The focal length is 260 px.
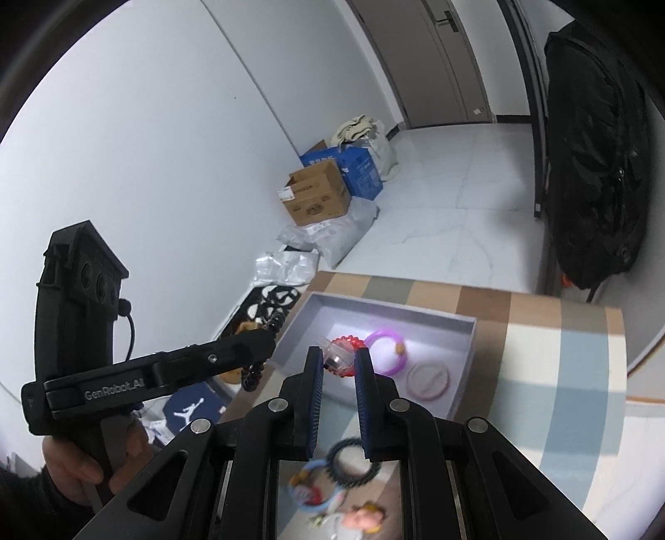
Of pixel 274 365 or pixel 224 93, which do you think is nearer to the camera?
pixel 274 365

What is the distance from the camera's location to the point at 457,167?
4.192ft

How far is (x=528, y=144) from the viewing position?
46.10 inches

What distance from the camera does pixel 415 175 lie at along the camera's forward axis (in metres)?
1.39

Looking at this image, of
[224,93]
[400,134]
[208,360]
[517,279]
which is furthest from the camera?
[400,134]

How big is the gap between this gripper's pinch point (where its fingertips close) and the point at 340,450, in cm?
14.8

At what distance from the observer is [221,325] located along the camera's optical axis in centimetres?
103.4

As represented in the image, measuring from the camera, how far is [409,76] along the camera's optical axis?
161.6cm

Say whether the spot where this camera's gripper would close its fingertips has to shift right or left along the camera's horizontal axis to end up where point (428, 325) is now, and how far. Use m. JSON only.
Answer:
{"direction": "right", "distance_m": 0.081}

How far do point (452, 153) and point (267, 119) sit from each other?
1.18 meters

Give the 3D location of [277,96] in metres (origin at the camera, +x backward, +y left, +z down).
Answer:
(-1.035, 0.328, -1.002)

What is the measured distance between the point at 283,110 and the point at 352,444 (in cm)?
142.8

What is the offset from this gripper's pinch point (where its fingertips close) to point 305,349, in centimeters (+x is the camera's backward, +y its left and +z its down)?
(-16.1, 4.1, 3.5)

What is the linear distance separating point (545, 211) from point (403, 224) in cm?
64.9

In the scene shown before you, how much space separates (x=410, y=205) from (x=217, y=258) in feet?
3.05

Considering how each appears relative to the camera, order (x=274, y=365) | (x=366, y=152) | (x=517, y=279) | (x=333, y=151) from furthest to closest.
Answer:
1. (x=366, y=152)
2. (x=333, y=151)
3. (x=517, y=279)
4. (x=274, y=365)

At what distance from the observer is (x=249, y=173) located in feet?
3.37

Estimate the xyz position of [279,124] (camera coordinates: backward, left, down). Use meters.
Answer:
(-1.098, 0.308, -0.842)

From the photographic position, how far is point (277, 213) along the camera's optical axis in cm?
118.9

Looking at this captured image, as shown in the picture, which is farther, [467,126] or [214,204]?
[467,126]

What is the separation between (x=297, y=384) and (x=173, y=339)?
3.344ft

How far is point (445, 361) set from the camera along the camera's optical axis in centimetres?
23.2

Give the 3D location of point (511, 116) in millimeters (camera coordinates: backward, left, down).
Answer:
(-1424, -1451, -1458)

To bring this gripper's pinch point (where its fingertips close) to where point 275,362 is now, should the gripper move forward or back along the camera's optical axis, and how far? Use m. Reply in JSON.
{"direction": "forward", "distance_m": 0.120}

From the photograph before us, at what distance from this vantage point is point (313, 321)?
0.968ft

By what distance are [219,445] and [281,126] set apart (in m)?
1.39
